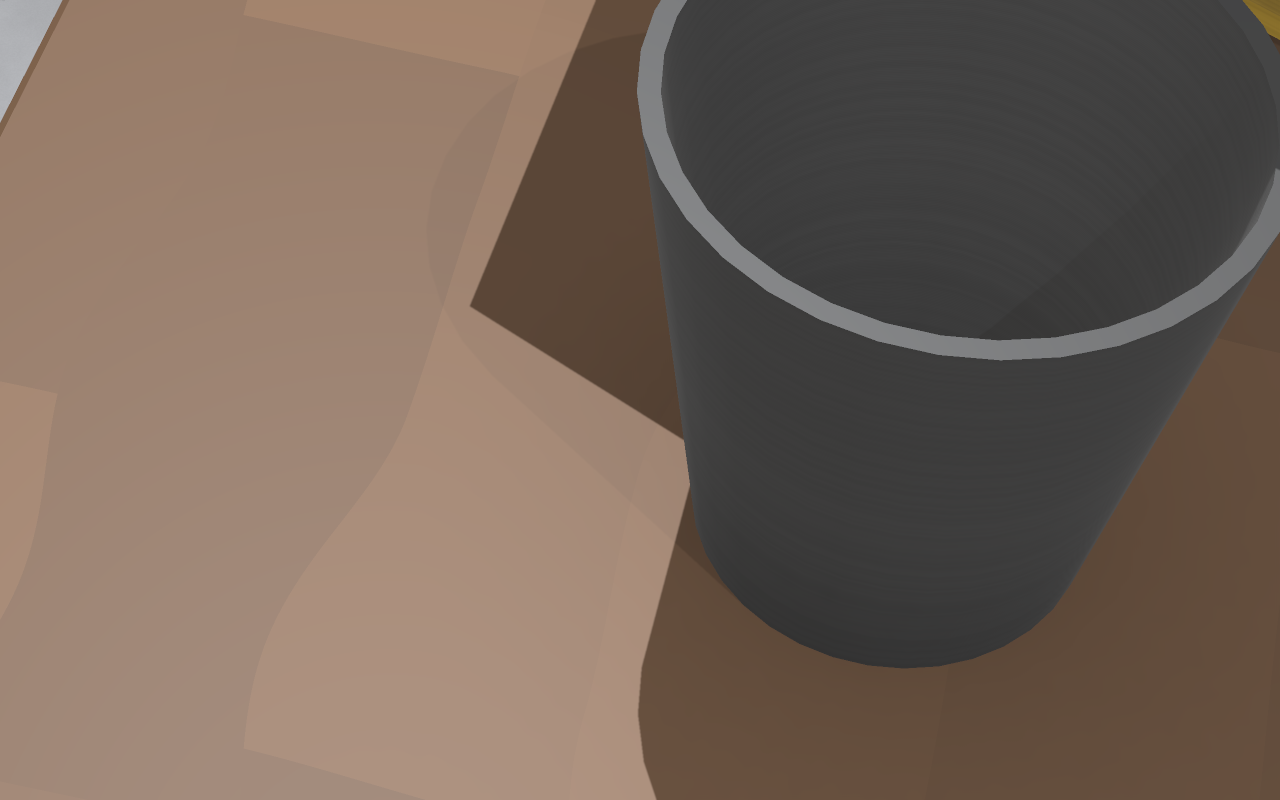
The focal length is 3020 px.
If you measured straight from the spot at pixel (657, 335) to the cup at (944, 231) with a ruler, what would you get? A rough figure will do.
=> 5 centimetres.
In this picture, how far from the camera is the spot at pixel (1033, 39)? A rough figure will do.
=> 42 centimetres.
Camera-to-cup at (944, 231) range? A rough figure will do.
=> 44 centimetres.
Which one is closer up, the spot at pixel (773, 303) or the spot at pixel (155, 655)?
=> The spot at pixel (773, 303).
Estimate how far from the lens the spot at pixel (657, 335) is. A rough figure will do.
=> 46 centimetres.
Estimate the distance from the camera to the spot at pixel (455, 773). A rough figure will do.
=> 42 centimetres.
